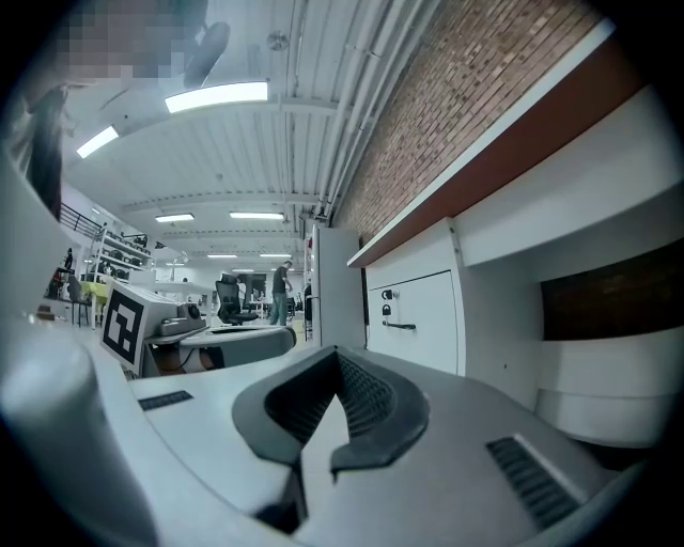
Along the camera's viewing axis, the point at 295,176 is 9.1 ft out.
The 3D distance between the drawer at 412,315 and the point at 373,185 comes to 5.7 ft.
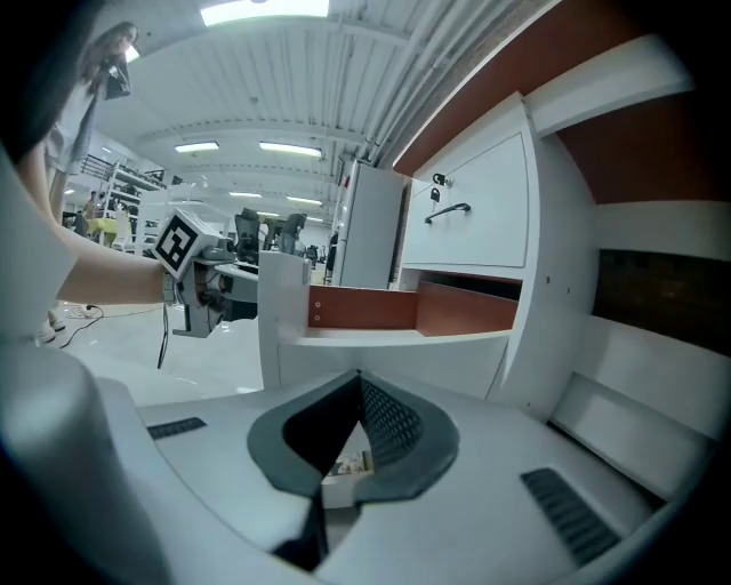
Along the camera's viewing axis, the point at 202,259 is 0.5 ft out.
The 3D distance between the point at 347,168 and the point at 377,144 comes to 4.1 ft.
